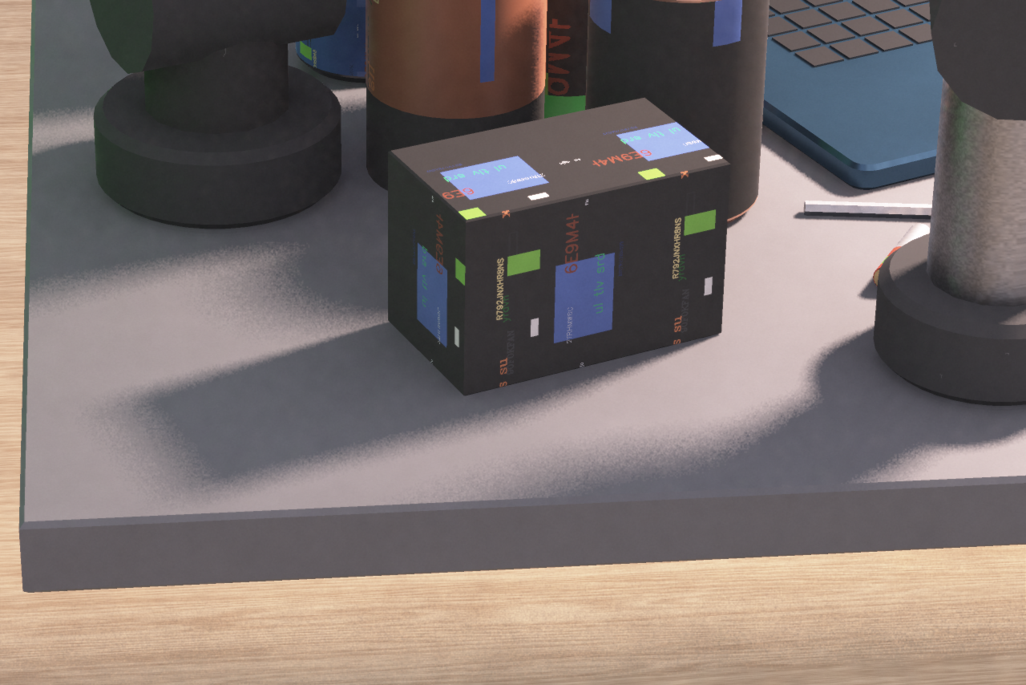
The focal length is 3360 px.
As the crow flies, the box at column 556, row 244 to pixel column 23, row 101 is 2.2 meters.
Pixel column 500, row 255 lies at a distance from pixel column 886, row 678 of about 1.4 meters.
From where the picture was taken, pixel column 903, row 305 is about 1.3 meters away.
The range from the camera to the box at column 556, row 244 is 1.3 meters.
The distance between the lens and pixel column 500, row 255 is 1.3 meters.
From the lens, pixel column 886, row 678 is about 2.6 meters away.
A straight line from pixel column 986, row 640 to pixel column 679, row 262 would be 1.4 meters long.
